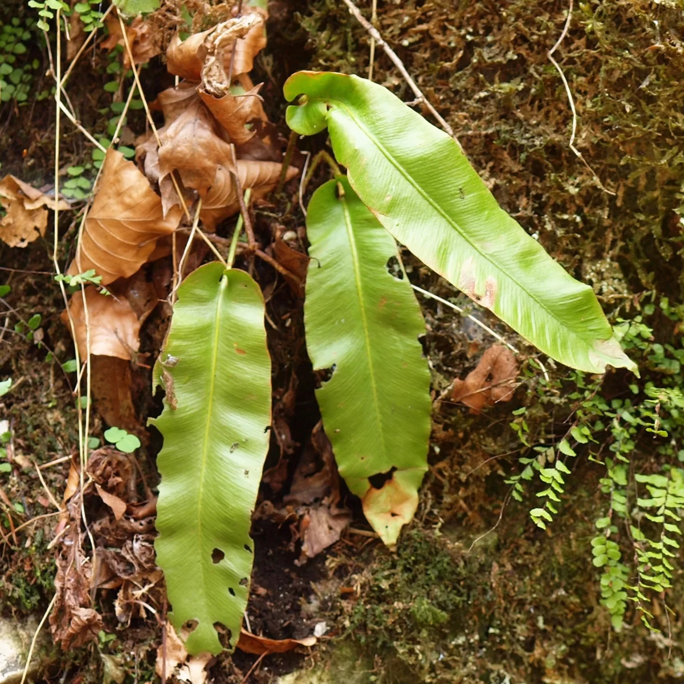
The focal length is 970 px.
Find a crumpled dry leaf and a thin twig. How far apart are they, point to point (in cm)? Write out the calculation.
Crumpled dry leaf: pixel (74, 592), depth ≈ 49.5 cm
Thin twig: pixel (147, 108), depth ≈ 52.9 cm
Difference across the image ≈ 25.6 cm
Depth difference = 52.9 − 49.5 = 3.4 cm
Distance = √(difference across the image² + depth difference²) = √(25.6² + 3.4²) = 25.8 cm
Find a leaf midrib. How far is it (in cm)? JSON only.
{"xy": [208, 426], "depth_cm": 48.9}
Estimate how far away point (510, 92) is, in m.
0.53
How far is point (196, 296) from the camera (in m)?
0.50
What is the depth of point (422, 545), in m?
0.53
